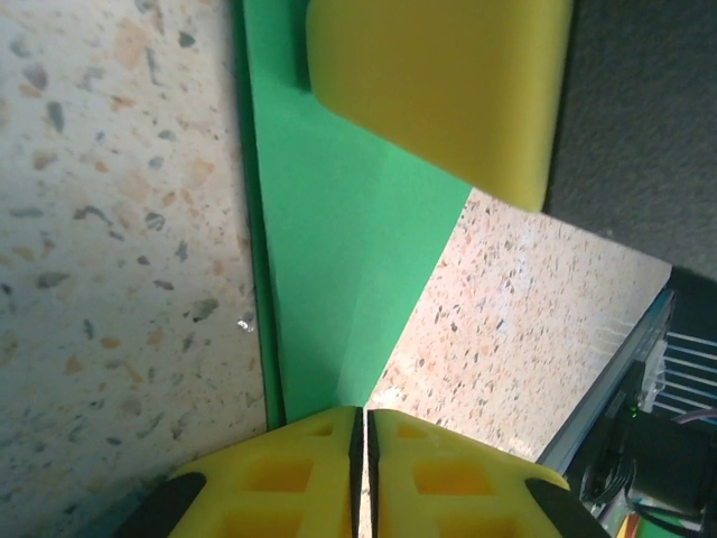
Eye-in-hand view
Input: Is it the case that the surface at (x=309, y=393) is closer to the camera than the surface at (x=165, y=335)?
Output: nope
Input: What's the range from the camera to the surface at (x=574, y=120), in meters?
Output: 0.04
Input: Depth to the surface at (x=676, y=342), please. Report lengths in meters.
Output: 0.59
